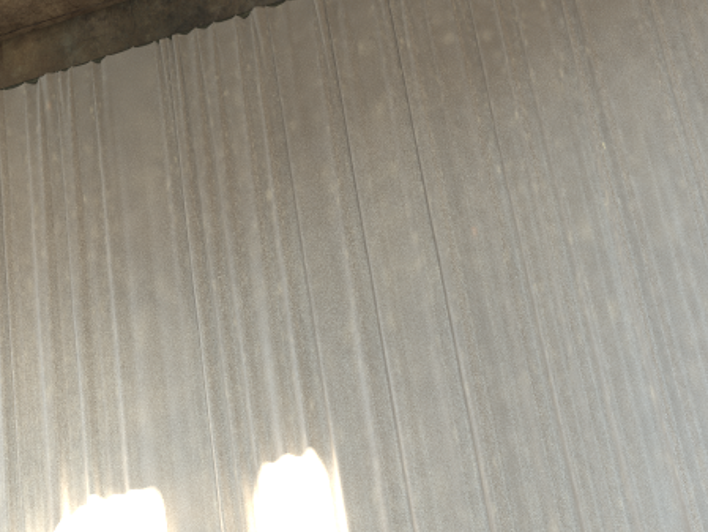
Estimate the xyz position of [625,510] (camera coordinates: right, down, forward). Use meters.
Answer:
(2.00, 1.81, 10.35)

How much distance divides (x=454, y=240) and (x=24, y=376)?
12.9ft

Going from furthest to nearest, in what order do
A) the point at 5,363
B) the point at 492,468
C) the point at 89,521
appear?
the point at 5,363, the point at 89,521, the point at 492,468

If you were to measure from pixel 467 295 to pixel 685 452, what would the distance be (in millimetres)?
2110

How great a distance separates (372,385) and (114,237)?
285cm

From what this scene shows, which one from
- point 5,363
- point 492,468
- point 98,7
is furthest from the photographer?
point 98,7

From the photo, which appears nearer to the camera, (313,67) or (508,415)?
(508,415)

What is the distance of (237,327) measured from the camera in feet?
38.3

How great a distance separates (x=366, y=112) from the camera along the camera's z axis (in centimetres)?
1216

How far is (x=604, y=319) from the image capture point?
10918mm

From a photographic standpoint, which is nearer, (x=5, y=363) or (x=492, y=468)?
(x=492, y=468)

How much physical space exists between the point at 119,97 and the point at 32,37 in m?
1.42

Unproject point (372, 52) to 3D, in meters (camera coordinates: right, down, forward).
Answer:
(0.15, -1.85, 12.38)

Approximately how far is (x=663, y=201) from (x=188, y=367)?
406cm

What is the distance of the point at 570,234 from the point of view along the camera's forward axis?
11.2 metres

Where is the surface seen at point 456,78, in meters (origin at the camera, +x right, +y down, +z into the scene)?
(0.85, -1.58, 12.06)

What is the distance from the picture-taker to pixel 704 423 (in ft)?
34.2

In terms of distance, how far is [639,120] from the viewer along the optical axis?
11466mm

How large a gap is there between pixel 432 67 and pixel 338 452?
11.4ft

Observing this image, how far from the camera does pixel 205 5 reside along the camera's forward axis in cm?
1324

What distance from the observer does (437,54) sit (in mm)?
12177

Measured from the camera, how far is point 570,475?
1053cm

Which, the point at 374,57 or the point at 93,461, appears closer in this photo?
the point at 93,461
